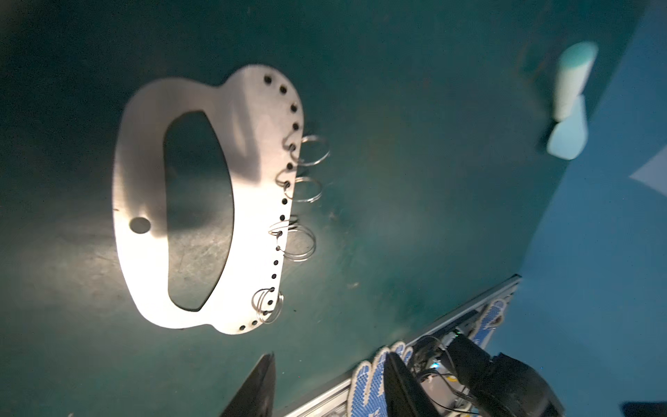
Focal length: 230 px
depth order pixel (x=309, y=74) vs pixel (x=109, y=117) - farther: pixel (x=309, y=74)
depth order pixel (x=558, y=155) vs pixel (x=410, y=85) - farther: pixel (x=558, y=155)
depth order pixel (x=368, y=82) vs pixel (x=68, y=137) - farther: pixel (x=368, y=82)
